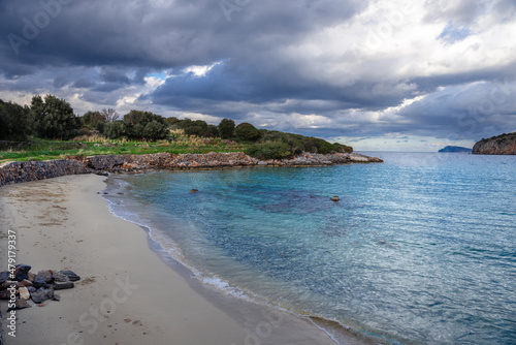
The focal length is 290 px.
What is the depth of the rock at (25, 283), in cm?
597.3
